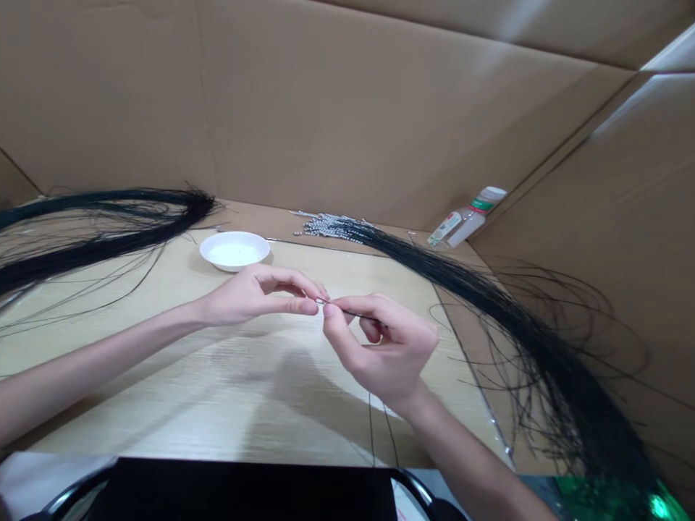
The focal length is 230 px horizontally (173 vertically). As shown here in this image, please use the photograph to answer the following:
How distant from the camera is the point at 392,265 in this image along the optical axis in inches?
21.00

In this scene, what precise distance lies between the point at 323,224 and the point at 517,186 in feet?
1.498

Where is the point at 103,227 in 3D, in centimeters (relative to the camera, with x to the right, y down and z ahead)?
(-46.6, -8.4, 36.5)

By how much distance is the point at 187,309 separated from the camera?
0.616 ft

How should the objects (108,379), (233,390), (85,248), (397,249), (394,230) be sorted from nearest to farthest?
(108,379) < (233,390) < (85,248) < (397,249) < (394,230)

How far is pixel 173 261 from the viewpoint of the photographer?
1.200 ft

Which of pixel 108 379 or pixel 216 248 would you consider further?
pixel 216 248

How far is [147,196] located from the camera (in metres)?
0.463

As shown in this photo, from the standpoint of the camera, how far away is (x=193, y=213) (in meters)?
0.469

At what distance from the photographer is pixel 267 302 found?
197mm

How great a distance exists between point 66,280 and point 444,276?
0.686 metres

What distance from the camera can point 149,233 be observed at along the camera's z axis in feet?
1.272

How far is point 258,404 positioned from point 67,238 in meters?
0.483

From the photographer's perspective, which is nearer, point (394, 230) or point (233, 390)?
point (233, 390)

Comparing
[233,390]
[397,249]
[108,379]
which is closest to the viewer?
[108,379]

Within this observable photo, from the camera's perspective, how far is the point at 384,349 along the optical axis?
171mm

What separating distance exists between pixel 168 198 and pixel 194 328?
494 millimetres

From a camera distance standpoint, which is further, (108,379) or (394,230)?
(394,230)

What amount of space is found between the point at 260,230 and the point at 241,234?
0.117 m

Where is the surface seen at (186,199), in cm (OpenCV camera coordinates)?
(-38.9, -19.7, 49.2)

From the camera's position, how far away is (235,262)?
0.365 metres

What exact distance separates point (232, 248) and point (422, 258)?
16.94 inches

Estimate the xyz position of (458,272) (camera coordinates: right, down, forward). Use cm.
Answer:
(24.8, 3.6, 56.8)
